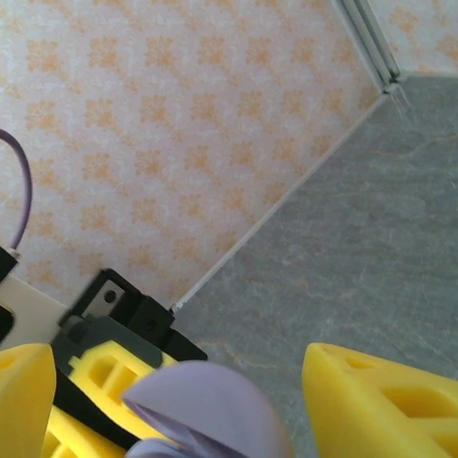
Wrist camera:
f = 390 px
Query: Operator question: how far should I jog the arm left/right and up/down to center on the lilac lid in cm?
Result: 0.6 cm to the right, 0.1 cm down
